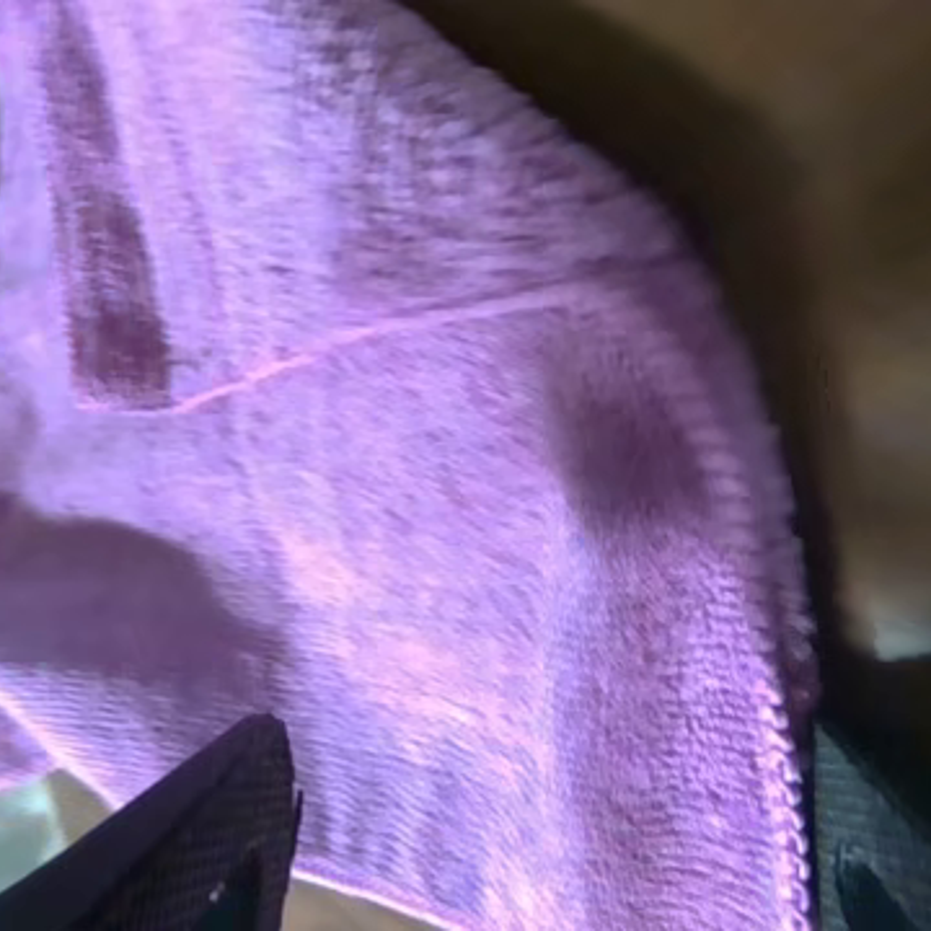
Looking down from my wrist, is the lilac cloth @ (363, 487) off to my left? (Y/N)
Y.

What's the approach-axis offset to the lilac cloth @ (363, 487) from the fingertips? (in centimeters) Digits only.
6.6

